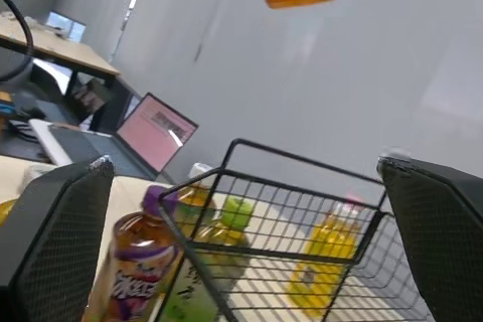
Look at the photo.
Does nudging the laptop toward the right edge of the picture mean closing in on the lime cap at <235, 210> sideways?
yes
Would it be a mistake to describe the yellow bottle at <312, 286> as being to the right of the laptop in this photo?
no
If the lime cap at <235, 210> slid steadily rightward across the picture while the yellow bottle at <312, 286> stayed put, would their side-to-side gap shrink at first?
yes
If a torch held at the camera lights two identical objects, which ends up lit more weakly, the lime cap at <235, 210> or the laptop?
the laptop
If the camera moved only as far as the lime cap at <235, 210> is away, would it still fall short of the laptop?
yes
